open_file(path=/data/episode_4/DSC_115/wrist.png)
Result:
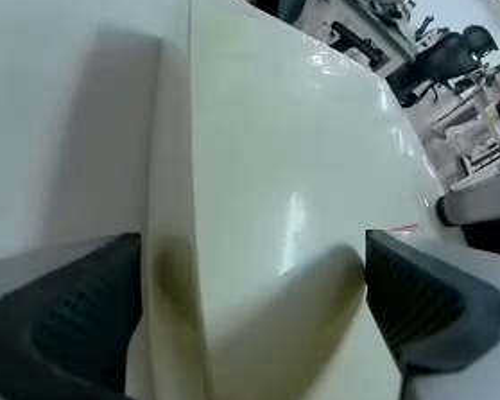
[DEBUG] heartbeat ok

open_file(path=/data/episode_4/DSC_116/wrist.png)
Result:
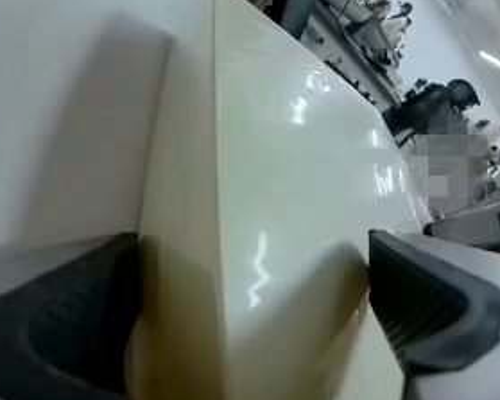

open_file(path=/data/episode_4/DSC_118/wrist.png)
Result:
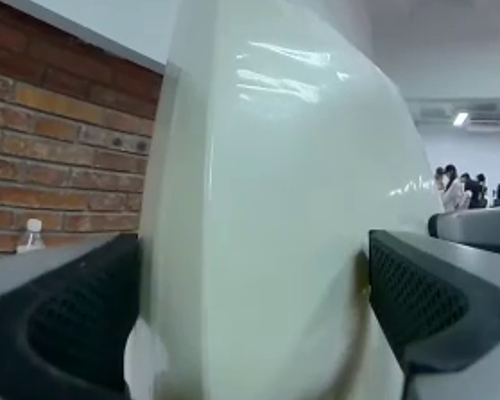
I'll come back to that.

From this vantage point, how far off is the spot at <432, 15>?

approx. 88.2 inches

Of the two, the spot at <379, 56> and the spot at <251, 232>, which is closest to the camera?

the spot at <251, 232>

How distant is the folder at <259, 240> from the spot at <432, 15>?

approx. 144.2 inches

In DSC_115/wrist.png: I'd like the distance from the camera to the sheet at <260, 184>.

approx. 4.1 inches

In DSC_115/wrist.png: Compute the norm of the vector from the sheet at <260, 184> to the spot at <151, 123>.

approx. 3.6 inches

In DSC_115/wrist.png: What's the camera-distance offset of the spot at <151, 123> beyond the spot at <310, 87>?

approx. 0.9 inches

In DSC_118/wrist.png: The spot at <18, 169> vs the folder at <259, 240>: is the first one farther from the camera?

yes

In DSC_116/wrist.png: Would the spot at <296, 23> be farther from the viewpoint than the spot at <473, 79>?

no

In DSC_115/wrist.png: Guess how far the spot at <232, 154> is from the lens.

approx. 4.0 inches

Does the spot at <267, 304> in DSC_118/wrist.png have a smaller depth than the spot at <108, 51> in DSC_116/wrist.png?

yes

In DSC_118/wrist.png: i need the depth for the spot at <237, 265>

approx. 2.7 inches

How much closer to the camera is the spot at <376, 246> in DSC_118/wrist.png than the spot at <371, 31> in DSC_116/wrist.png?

37.5 inches

